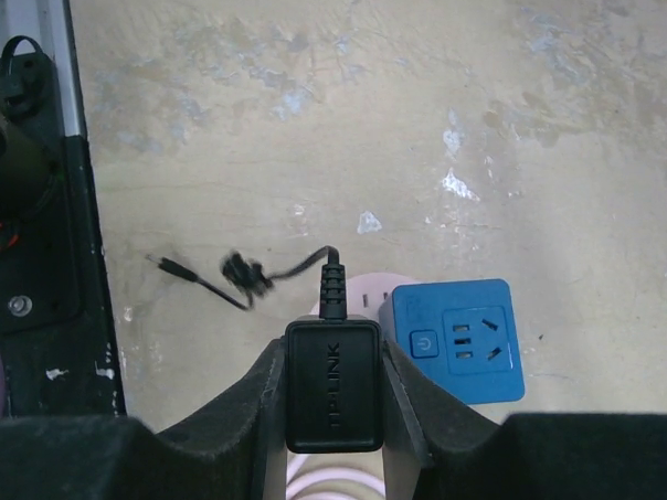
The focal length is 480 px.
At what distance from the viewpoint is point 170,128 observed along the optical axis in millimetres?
351

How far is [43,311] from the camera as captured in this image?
0.304 metres

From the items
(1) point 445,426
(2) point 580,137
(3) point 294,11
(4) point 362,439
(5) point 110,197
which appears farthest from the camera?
(3) point 294,11

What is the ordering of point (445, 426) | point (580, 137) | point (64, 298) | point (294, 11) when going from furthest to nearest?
point (294, 11), point (580, 137), point (64, 298), point (445, 426)

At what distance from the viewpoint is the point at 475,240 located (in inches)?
13.12

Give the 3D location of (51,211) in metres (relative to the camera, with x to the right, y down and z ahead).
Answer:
(-0.187, -0.026, 0.321)

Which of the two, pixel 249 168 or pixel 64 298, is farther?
pixel 249 168

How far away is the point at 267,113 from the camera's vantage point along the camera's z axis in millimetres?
356

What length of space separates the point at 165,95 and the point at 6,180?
125mm

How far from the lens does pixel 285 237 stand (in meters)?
0.331

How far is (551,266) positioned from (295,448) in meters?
0.267

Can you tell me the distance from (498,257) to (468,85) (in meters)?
0.137

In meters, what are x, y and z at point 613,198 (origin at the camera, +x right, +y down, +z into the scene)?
(0.205, -0.038, 0.345)

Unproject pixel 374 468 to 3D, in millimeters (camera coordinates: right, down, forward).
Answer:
(26, 135, 291)

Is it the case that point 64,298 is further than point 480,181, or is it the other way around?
point 480,181

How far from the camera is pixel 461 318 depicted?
23.0 centimetres

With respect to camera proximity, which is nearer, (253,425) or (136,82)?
(253,425)

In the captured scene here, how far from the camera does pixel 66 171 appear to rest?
0.334 m

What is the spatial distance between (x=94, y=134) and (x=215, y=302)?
15.4 centimetres

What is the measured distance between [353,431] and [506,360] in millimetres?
131

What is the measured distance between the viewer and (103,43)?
0.369 m

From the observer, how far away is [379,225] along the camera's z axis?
334 mm

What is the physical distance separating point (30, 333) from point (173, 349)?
9.1 centimetres
